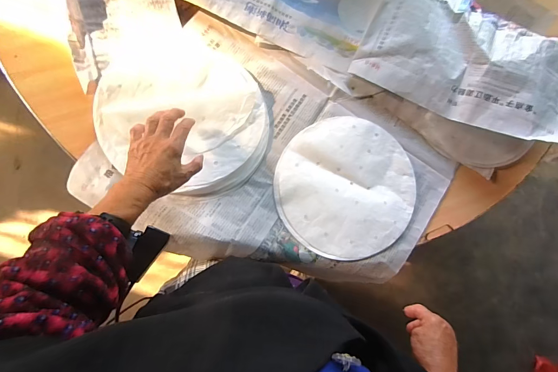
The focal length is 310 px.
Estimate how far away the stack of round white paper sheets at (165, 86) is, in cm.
51.0
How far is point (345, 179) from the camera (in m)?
0.532
